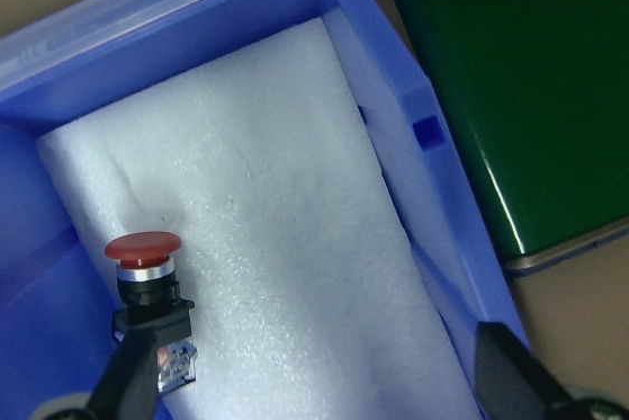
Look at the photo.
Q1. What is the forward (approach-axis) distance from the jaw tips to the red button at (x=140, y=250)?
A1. 9.0 centimeters

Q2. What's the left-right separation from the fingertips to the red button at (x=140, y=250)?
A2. 7.7 centimeters left

